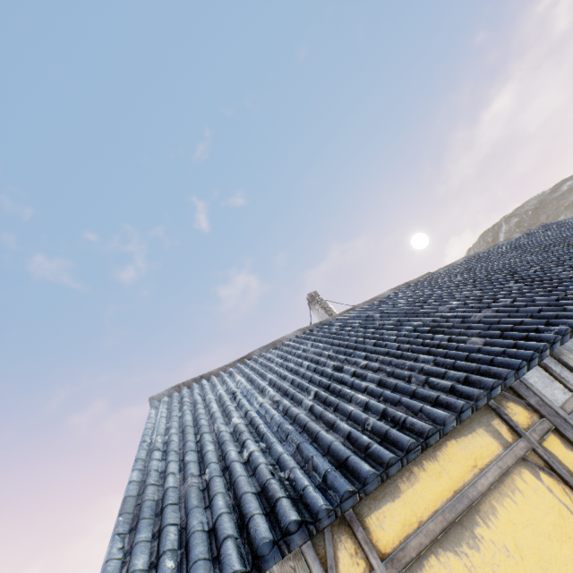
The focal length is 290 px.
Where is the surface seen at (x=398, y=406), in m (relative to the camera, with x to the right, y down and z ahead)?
(0.99, 1.05, 2.52)

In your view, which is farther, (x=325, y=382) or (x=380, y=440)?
(x=325, y=382)

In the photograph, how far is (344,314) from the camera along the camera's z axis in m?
7.04

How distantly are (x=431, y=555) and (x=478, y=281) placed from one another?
494cm

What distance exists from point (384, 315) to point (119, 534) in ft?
16.0

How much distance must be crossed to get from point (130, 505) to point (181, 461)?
57 centimetres

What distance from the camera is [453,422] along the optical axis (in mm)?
2146

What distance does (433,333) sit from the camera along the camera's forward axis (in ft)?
12.7

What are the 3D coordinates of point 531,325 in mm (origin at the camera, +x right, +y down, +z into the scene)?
(2654, 422, 3105)

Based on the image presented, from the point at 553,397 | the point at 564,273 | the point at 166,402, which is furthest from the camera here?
the point at 166,402

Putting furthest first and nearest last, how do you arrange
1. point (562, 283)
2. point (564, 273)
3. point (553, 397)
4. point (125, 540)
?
point (564, 273), point (562, 283), point (553, 397), point (125, 540)

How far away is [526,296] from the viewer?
12.9ft

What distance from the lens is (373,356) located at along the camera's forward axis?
146 inches

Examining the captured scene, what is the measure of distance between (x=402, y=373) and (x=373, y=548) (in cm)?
147

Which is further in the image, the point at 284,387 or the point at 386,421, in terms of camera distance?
the point at 284,387

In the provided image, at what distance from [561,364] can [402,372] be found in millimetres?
1864

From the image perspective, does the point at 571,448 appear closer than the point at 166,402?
Yes

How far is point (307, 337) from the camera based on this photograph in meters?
6.00

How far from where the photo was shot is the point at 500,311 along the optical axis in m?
3.75

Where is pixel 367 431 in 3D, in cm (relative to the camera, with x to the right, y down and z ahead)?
(67, 119, 236)

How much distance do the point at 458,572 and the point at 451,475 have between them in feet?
1.99

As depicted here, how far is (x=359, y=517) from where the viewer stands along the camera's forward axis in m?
2.21

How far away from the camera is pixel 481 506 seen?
229 centimetres
